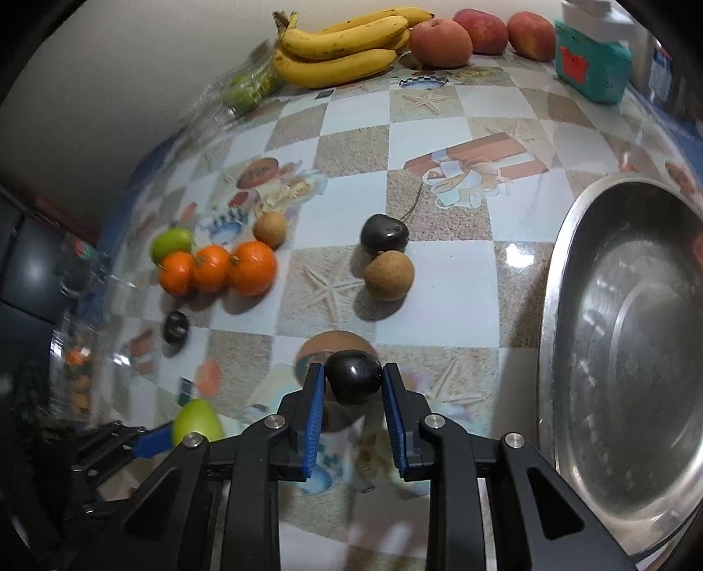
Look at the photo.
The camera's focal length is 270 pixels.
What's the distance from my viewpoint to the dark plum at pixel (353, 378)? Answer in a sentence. Along the camera's viewing axis, the dark plum at pixel (353, 378) is 11.6 centimetres out.
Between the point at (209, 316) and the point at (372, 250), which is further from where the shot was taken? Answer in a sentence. Of the two, the point at (372, 250) and the point at (209, 316), the farther is the point at (209, 316).
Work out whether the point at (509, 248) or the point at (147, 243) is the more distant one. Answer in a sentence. Of the point at (509, 248) and the point at (147, 243), the one farther from the camera is the point at (147, 243).
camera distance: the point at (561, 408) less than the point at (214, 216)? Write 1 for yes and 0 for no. 1
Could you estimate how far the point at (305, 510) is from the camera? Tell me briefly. The depth at the point at (305, 510) is 12.5 centimetres.
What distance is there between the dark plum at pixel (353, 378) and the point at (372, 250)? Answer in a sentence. Taking depth into account, the dark plum at pixel (353, 378) and the point at (372, 250) are 7.1 centimetres apart.
